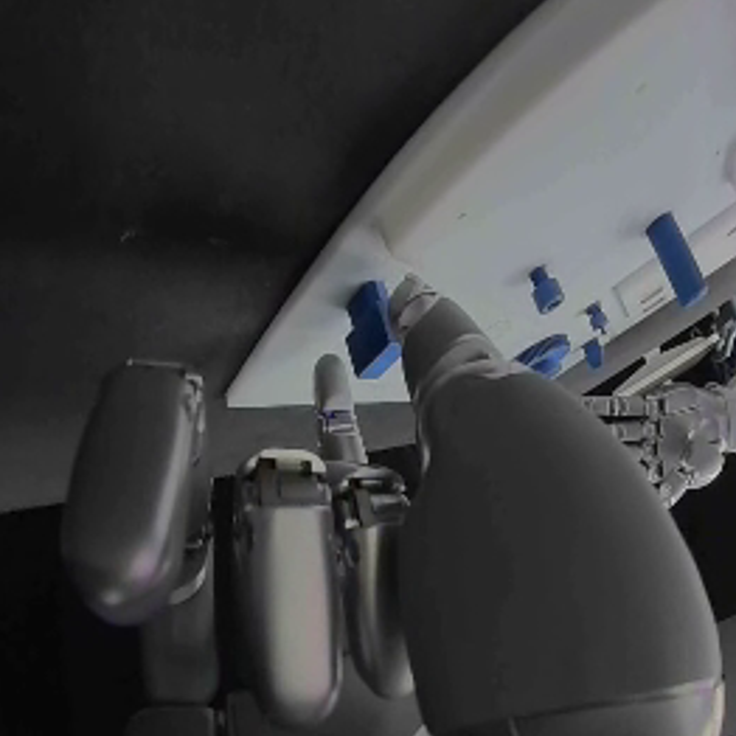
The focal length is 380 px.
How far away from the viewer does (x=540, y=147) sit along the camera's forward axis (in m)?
0.093

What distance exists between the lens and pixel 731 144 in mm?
117

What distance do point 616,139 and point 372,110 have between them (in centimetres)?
7.6

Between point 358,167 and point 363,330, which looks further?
point 363,330

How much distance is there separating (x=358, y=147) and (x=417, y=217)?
2.4 cm

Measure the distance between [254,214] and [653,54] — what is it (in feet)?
0.388

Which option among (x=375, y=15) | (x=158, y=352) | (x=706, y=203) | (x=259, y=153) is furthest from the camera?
(x=706, y=203)

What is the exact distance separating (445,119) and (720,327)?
5.933 feet

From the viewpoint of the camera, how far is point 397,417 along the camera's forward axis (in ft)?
1.095

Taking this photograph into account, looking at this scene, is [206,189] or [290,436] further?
[290,436]

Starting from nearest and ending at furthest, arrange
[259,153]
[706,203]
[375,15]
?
[375,15] < [259,153] < [706,203]

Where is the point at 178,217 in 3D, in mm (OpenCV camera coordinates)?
(-54, -35, 99)

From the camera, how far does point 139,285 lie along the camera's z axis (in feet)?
0.364

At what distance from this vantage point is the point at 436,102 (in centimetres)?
9.9

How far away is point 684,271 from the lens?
135 millimetres

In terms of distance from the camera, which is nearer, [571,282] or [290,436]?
[571,282]

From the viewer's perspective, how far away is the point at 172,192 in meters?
0.092

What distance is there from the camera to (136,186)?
0.086 meters

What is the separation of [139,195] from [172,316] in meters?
0.046

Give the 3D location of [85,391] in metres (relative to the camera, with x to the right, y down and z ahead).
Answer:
(-0.118, 0.004, 0.135)

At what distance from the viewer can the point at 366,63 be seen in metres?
0.084

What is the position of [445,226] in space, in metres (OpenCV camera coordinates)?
(0.022, -0.034, 0.110)

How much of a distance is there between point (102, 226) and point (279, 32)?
61 millimetres
